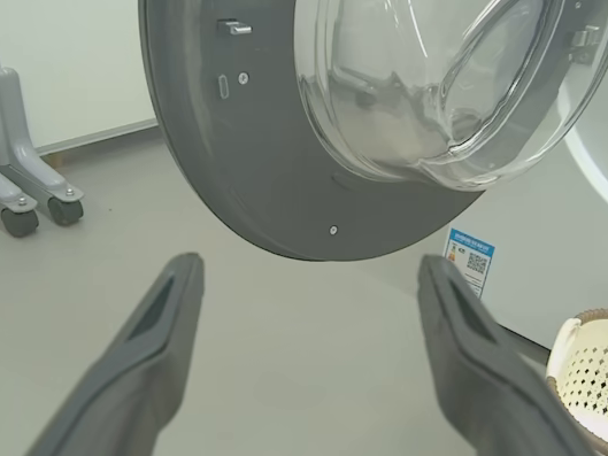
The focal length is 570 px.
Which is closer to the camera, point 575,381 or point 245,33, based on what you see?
point 245,33

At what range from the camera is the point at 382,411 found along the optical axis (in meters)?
0.658

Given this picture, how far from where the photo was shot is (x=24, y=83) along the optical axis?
3.228ft

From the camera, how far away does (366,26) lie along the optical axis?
0.333 metres

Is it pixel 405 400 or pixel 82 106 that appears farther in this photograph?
pixel 82 106

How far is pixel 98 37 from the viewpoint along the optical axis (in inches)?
40.79

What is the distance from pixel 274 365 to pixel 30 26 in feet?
2.360

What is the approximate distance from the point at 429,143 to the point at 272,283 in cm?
52.5

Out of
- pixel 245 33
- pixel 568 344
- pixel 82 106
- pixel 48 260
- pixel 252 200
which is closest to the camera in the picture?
pixel 245 33

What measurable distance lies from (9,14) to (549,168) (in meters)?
0.875

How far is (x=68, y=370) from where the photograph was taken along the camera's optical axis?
0.682 m

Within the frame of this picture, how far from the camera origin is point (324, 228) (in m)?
0.445

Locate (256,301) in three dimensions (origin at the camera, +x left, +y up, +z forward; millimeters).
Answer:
(67, -106, 809)

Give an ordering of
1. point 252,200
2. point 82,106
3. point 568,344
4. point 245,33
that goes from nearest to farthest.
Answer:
1. point 245,33
2. point 252,200
3. point 568,344
4. point 82,106

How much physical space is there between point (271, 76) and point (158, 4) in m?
0.080

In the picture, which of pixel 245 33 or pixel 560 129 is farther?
pixel 560 129

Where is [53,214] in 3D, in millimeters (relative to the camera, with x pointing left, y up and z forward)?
(440, 24, 983)

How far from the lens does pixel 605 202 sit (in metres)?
0.608

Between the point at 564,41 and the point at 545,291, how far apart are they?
1.278 feet

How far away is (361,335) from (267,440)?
0.671 feet

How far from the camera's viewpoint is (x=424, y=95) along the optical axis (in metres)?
0.339

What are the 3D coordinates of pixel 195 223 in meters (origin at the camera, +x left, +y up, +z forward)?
(0.187, 0.007, 0.979)

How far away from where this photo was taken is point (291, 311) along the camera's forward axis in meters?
0.796
